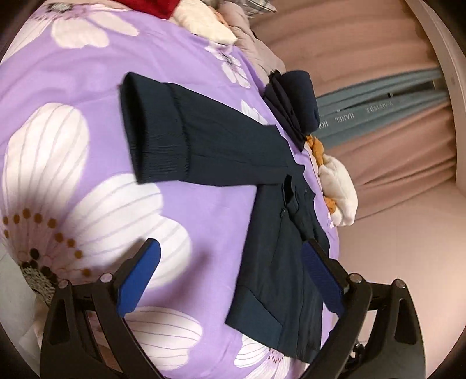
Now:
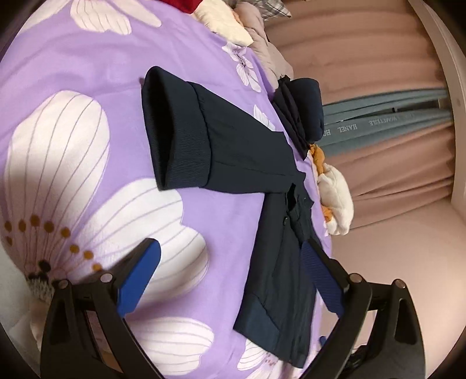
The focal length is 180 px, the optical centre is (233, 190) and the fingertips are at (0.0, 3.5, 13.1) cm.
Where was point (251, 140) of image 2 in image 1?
[236, 133]
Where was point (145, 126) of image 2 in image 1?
[124, 127]
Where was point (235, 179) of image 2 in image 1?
[219, 171]
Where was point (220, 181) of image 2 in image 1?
[202, 174]
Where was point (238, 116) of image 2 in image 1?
[222, 112]
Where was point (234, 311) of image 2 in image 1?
[225, 304]
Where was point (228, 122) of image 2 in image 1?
[209, 117]
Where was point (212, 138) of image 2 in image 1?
[190, 133]
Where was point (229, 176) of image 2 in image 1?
[212, 169]
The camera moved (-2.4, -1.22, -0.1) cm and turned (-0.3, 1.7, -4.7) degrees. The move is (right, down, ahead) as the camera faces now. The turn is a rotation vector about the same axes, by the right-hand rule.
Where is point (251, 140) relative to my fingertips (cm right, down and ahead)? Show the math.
Match in image 1: (236, 133)
Lens distortion: small
With the camera's turn undone = (236, 133) rotated by (0.3, -1.7, 4.7) degrees = (235, 132)
Shift in x = 235 - 251 = -16 px
Pixels from centre = 235 - 233 = 2 px
Depth = (focal length × move right - pixels from centre × move ahead) / shift = (180 × (-2.4) - 2 × (-0.1)) / (-16) = (-432 - (-0.2)) / (-16) = -431.8 / (-16) = 27.0 cm
Right of the camera ≈ 2.7 cm
Down from the camera ≈ -7.7 cm
Offset = (right, down, depth) - fingertips = (2.7, -7.7, 27.0) - (0.0, 3.5, 13.1) = (2.7, -11.2, 13.9) cm
Would closing now pinch that exact spot? no
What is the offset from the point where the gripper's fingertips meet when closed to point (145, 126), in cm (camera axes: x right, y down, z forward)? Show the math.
Match in image 1: (124, 127)
Lens distortion: too large to triangulate
Depth ≈ 12.9 cm
Right of the camera ≈ -7.3 cm
Down from the camera ≈ -5.3 cm
Offset = (right, down, depth) - fingertips = (-7.3, -5.3, 12.9) - (0.0, 3.5, 13.1) = (-7.3, -8.8, -0.2) cm
Would closing now pinch that exact spot? no
